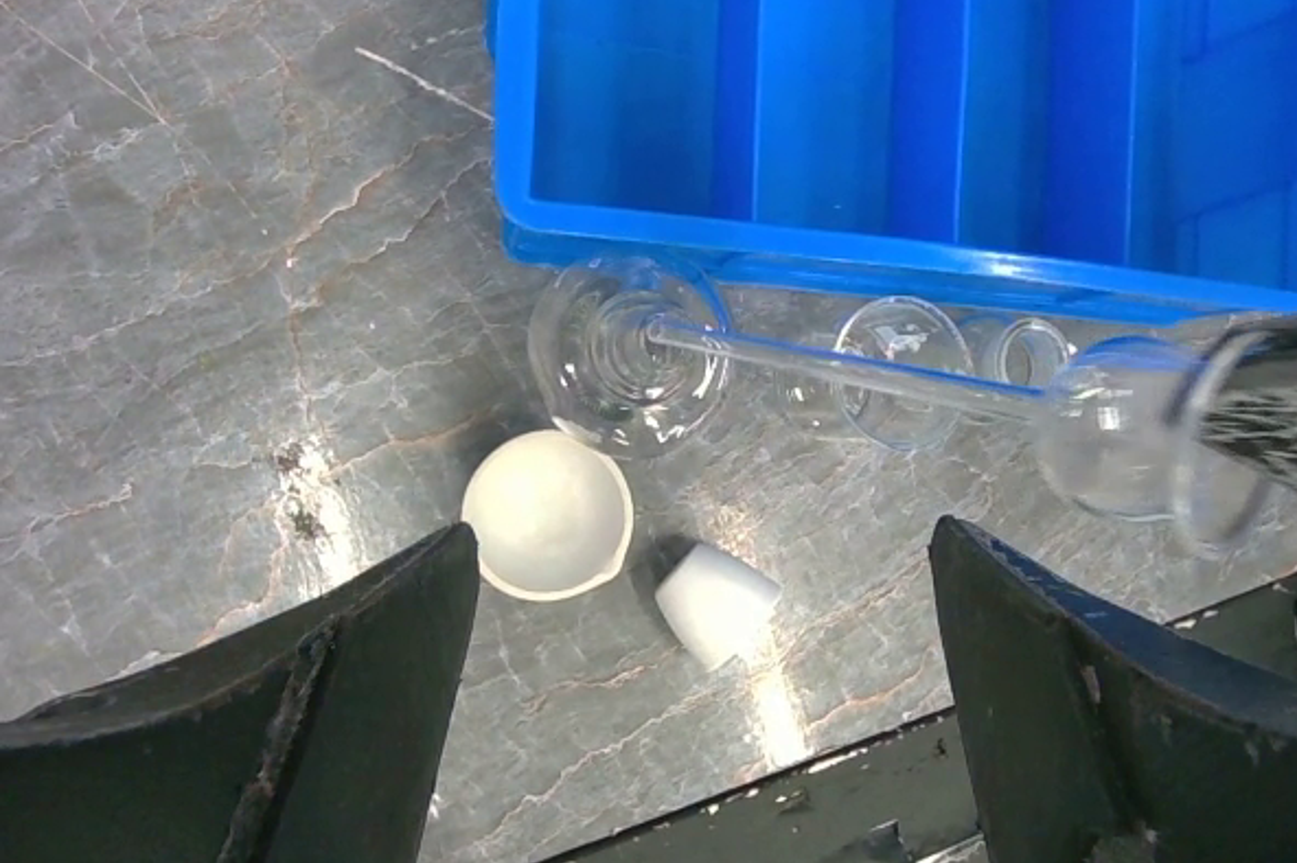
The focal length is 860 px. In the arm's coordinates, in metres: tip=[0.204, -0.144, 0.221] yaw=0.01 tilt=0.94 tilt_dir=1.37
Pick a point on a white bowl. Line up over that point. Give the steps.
White bowl: at (548, 504)
Spot straight below the gripper: (570, 498)
Gap right in the picture ≈ -0.008 m
Gap up in the picture ≈ -0.002 m
Picture right, in the arm's axes = (cos(yaw), sin(yaw)) = (cos(0.01), sin(0.01)) = (1.000, 0.010)
Picture up, in the arm's axes = (-sin(yaw), cos(yaw)) = (-0.010, 1.000)
Move = gap right × picture right + gap up × picture up = -0.008 × (1.000, 0.010) + (-0.002) × (-0.010, 1.000) = (-0.008, -0.002) m
Goal = tip + move = (0.204, -0.144) + (-0.008, -0.002) = (0.196, -0.146) m
Distance to move = √((-0.008)² + (-0.002)²) = 0.008 m
Lined up already (within 0.02 m)? 0.008 < 0.02, so yes
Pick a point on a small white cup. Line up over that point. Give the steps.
Small white cup: at (717, 603)
Spot straight below the gripper: (570, 498)
Gap right in the picture ≈ 0.055 m
Gap up in the picture ≈ -0.041 m
Picture right, in the arm's axes = (cos(yaw), sin(yaw)) = (cos(0.01), sin(0.01)) = (1.000, 0.010)
Picture up, in the arm's axes = (-sin(yaw), cos(yaw)) = (-0.010, 1.000)
Move = gap right × picture right + gap up × picture up = 0.055 × (1.000, 0.010) + (-0.041) × (-0.010, 1.000) = (0.055, -0.040) m
Goal = tip + move = (0.204, -0.144) + (0.055, -0.040) = (0.259, -0.184) m
Distance to move = √(0.055² + (-0.040)²) = 0.068 m
Lined up already (within 0.02 m)? 0.068 ≥ 0.02, so no
